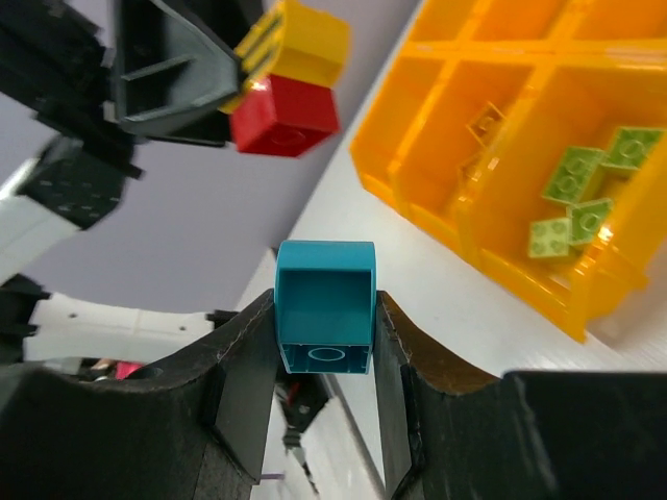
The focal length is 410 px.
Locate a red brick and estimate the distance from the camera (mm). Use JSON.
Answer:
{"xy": [283, 116], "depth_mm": 148}

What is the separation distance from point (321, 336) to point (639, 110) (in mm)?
307

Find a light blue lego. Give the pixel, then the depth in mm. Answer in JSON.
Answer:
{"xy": [325, 306], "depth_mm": 133}

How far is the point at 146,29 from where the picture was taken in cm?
20.4

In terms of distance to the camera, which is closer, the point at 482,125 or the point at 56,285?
the point at 482,125

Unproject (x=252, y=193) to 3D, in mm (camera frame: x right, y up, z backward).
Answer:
(-169, 104, -779)

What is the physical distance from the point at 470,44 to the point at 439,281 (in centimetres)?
24.3

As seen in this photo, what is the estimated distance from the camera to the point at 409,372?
0.247 feet

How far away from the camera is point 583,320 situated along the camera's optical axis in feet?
0.880

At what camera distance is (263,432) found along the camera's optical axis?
11.0 centimetres

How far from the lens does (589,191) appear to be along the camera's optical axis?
0.319 meters

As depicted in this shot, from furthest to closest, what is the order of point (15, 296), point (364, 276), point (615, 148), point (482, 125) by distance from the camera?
point (15, 296), point (482, 125), point (615, 148), point (364, 276)

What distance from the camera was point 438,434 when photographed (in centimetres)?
5.3

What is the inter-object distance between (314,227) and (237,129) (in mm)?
564

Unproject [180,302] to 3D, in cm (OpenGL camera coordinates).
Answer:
(-33.2, -11.3, -84.1)

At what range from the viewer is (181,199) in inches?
29.19

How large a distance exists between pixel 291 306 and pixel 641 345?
265 mm

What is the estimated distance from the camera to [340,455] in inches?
18.90

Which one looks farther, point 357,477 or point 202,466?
point 357,477
